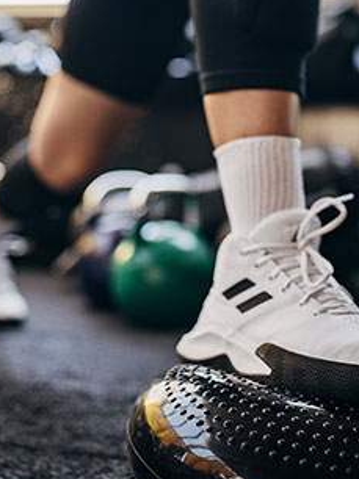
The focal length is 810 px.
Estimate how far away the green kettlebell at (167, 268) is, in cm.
176.7
